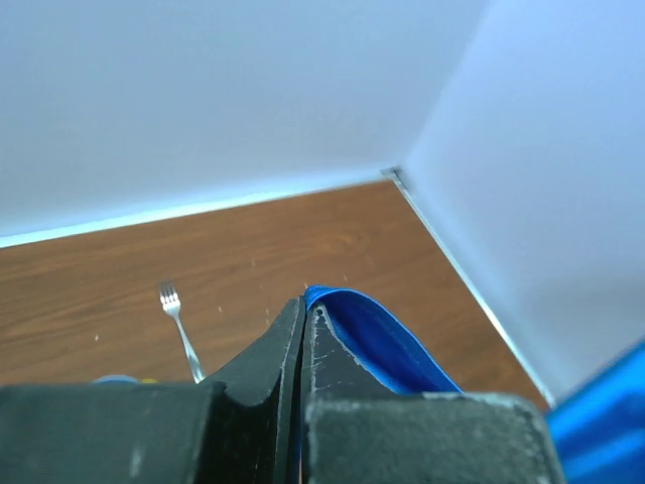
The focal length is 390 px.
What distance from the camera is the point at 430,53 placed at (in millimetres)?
783

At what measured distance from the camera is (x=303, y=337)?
108 millimetres

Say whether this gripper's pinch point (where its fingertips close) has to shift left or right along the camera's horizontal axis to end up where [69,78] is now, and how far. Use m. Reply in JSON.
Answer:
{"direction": "left", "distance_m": 0.342}

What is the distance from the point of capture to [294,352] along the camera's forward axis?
9.6 cm

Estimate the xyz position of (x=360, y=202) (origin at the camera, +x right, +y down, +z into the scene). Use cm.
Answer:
(7.5, -10.4, 94.7)

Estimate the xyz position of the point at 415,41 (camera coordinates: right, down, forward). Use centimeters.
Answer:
(16.5, -38.7, 74.2)

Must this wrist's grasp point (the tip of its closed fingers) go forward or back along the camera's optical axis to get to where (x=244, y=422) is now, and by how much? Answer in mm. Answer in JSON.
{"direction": "back", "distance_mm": 105}

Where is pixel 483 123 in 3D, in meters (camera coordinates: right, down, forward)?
(0.326, -0.257, 0.825)

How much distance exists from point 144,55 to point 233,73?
13.3 cm

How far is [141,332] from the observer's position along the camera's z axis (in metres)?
0.628

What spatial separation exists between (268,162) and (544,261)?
592 mm

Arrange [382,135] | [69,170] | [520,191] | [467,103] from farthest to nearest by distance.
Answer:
[382,135] > [467,103] > [520,191] > [69,170]

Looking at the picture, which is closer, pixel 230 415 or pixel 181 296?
pixel 230 415

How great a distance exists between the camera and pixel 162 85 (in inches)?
23.22

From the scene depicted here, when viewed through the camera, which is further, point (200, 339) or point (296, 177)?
point (296, 177)

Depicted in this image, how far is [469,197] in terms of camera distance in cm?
89.9

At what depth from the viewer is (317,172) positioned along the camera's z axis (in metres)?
0.926

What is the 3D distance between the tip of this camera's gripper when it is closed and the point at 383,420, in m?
0.118

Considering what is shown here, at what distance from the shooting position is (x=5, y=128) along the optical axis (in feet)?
1.765

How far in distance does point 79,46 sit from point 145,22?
0.090m

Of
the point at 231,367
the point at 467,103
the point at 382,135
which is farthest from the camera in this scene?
the point at 382,135

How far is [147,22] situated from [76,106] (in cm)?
16.1

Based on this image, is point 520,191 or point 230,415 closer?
point 230,415

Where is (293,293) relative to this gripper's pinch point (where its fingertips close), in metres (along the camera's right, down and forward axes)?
(-0.059, 0.067, 0.597)

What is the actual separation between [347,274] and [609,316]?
0.476 m

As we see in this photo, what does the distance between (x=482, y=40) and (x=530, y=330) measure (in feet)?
1.987

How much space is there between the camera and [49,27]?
18.57 inches
